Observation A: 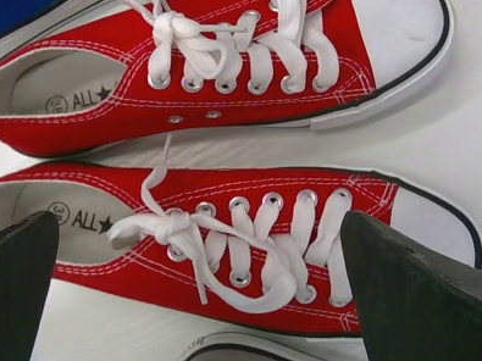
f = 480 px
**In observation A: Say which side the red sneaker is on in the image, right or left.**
right

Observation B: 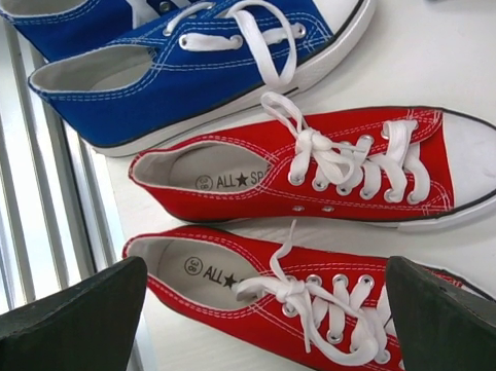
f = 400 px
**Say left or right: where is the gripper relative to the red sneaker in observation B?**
left

